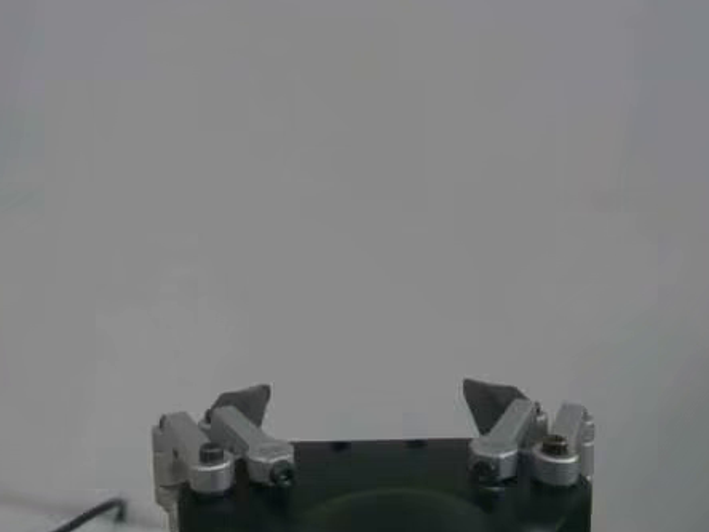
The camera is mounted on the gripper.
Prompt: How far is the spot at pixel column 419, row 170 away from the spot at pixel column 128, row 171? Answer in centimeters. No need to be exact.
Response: They're about 22 cm apart.

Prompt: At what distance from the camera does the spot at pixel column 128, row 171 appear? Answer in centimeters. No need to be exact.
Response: Depth: 41 cm.

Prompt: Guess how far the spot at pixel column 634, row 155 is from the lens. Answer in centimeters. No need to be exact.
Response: Its depth is about 37 cm.

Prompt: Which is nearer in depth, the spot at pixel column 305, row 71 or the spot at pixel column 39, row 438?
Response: The spot at pixel column 305, row 71 is nearer the lens.

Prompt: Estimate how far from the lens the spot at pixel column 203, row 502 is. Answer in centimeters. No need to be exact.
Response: It's roughly 14 cm from the lens.

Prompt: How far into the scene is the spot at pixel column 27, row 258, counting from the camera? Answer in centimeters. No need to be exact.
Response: 43 cm or so.

